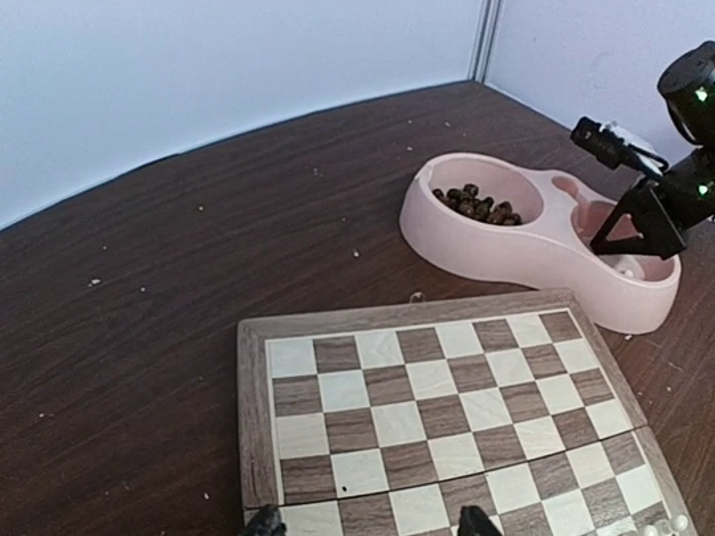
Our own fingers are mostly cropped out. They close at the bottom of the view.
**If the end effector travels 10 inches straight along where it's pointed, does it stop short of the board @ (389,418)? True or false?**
false

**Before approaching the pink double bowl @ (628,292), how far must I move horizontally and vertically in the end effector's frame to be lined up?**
right 9.2 inches, down 2.3 inches

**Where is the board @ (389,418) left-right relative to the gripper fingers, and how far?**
right 0.5 inches

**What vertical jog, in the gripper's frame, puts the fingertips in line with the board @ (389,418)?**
down 3.9 inches

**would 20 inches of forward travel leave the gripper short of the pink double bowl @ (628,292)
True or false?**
false

